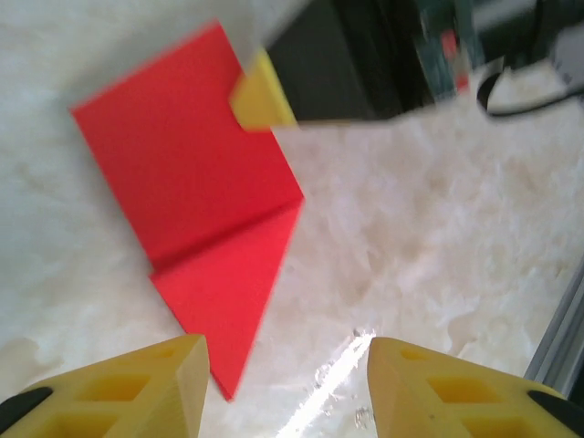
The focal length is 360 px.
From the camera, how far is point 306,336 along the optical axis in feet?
0.804

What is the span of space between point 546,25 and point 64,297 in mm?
262

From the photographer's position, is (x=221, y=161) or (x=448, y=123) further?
(x=448, y=123)

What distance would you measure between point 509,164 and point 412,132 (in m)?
0.124

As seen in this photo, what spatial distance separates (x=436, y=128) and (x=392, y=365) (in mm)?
313

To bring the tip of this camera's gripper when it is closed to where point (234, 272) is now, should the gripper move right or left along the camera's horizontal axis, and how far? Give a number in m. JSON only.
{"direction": "left", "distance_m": 0.028}

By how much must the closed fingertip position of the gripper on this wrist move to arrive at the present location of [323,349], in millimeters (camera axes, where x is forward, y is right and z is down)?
(154, 25, 53)

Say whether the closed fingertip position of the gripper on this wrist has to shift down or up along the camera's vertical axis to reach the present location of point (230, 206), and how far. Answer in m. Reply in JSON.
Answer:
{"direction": "up", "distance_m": 0.042}

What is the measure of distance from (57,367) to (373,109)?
0.205 metres

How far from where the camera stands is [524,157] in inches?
14.91

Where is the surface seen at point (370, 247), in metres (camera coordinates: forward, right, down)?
(0.280, 0.065, 0.020)

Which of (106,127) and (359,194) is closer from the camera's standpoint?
(106,127)

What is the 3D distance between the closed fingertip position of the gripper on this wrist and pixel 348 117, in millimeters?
94

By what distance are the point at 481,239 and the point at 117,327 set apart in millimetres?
306

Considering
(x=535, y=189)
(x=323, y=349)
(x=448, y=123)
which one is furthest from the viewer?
(x=535, y=189)

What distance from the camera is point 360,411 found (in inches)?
9.76

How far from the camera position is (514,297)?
0.328 meters

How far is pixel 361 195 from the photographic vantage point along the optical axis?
0.288m

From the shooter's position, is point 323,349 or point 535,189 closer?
point 323,349

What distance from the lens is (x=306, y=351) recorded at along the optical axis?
9.55 inches

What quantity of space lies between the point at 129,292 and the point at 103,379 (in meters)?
0.153

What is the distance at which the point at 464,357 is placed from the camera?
0.955 ft

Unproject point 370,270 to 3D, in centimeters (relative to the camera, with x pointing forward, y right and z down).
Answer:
(27.6, 6.5, 3.7)

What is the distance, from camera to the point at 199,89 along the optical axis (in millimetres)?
169

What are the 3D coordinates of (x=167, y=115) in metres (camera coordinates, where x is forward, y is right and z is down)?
(0.171, -0.057, -0.051)

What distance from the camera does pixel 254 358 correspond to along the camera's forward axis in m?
0.229

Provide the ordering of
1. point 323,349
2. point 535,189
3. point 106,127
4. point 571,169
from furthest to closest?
1. point 571,169
2. point 535,189
3. point 323,349
4. point 106,127
